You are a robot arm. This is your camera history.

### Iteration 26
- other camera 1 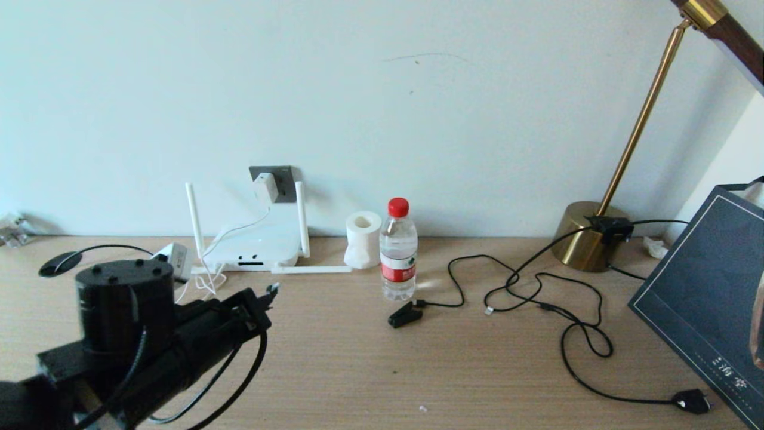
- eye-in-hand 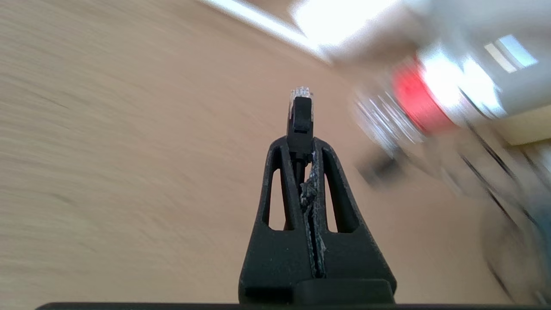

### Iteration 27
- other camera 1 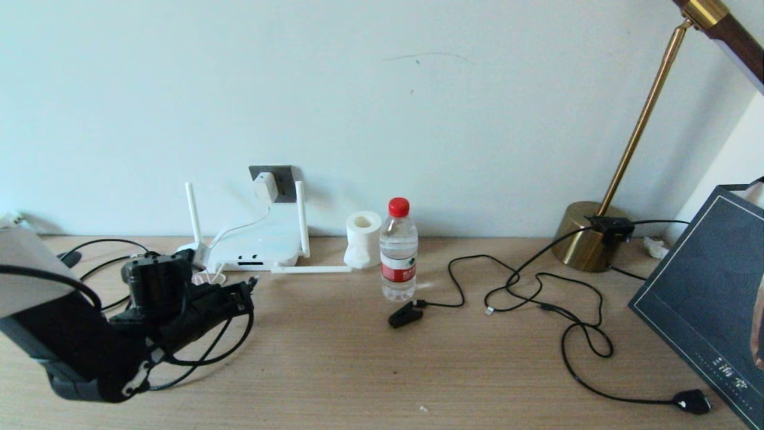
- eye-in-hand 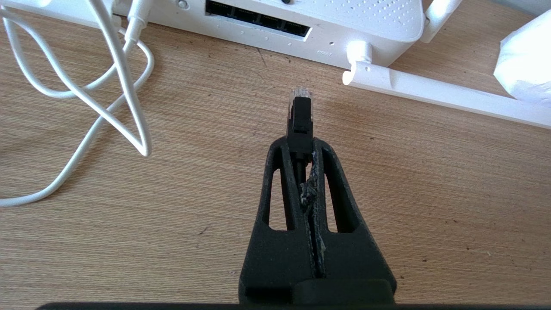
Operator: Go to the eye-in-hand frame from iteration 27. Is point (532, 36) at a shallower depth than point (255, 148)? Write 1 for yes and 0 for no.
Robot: 0
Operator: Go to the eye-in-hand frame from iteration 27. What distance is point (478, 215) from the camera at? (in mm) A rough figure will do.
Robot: Its depth is about 184 mm.
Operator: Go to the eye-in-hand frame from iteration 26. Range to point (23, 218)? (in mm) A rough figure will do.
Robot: Close to 158 mm.
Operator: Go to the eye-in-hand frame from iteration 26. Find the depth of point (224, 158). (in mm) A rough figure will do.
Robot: I'd say 224 mm.
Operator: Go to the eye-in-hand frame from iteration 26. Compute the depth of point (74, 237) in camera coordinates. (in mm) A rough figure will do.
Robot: The camera is 166 mm from point (74, 237).
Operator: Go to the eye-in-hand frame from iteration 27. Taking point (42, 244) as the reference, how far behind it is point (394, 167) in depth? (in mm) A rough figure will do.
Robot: 57 mm behind.
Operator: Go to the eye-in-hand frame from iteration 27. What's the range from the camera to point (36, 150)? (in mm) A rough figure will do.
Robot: Close to 131 mm.
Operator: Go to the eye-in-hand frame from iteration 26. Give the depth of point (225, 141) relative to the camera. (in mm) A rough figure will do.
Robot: The camera is 229 mm from point (225, 141).
